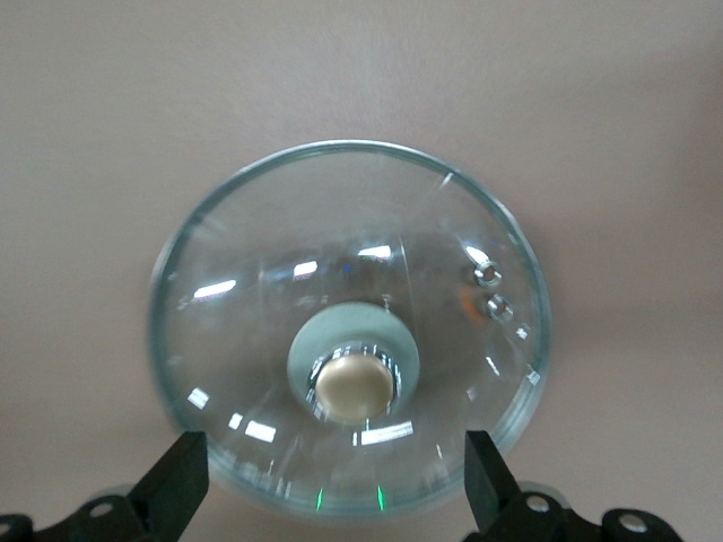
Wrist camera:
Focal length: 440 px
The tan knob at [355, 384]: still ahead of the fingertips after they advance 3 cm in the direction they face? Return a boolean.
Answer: True
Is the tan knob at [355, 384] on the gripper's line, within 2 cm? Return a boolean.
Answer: True
